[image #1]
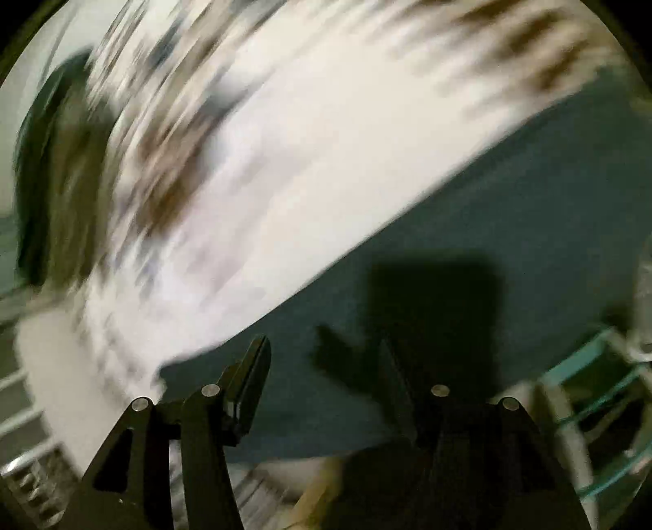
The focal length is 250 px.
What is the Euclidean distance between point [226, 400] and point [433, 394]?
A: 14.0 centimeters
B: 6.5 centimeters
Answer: B
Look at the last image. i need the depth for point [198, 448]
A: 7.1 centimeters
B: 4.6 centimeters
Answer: B
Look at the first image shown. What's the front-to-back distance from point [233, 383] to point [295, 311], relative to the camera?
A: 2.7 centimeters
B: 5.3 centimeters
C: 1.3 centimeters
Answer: B
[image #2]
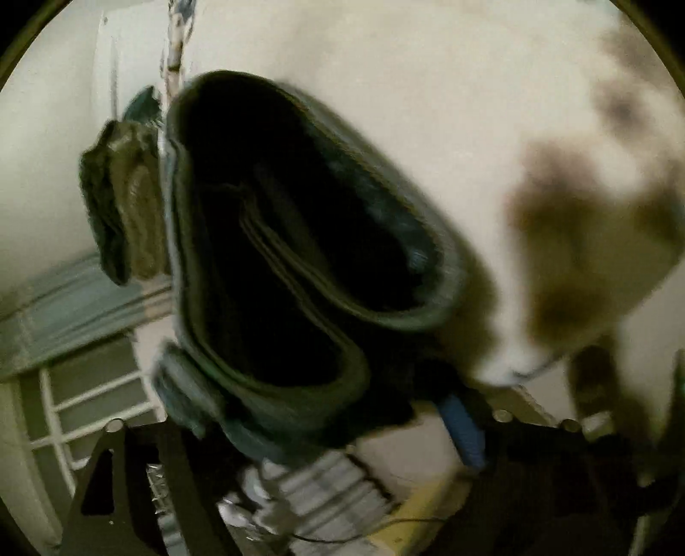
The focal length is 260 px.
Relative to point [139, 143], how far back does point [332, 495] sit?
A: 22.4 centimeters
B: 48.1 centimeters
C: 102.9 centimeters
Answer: C
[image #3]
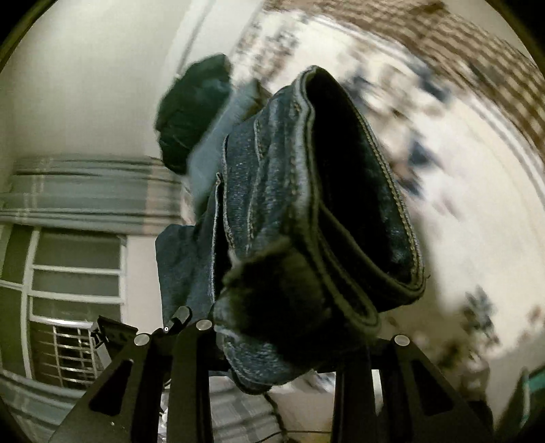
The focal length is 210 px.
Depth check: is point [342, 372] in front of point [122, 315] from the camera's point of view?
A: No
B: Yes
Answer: B
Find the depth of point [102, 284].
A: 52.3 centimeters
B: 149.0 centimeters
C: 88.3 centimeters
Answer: B
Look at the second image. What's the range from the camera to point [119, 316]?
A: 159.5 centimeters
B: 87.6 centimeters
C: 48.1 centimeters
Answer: A
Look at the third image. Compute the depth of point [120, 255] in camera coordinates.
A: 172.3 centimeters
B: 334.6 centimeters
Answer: A
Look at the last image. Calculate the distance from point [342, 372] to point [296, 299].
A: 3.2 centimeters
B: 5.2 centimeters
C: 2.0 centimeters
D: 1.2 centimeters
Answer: A
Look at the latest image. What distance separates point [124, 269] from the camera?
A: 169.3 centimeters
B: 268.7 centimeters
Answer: A
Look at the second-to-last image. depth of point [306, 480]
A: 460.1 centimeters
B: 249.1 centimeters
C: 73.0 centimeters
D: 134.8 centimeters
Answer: D
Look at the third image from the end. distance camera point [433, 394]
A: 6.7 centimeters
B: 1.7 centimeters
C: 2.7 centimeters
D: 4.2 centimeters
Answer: A
